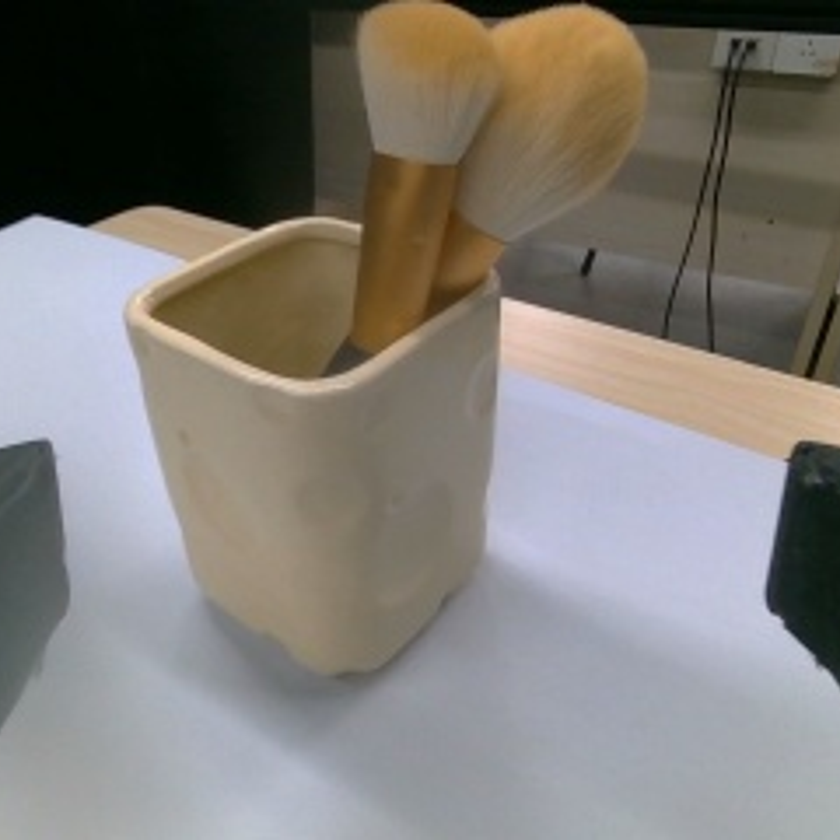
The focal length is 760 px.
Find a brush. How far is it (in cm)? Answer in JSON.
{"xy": [558, 131], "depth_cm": 16.3}
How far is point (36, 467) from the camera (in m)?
0.08
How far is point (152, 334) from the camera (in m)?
0.19
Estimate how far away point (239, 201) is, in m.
1.35
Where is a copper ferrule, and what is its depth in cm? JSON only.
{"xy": [407, 187], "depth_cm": 16.9}
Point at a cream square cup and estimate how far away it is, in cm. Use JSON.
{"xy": [327, 467], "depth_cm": 17.3}
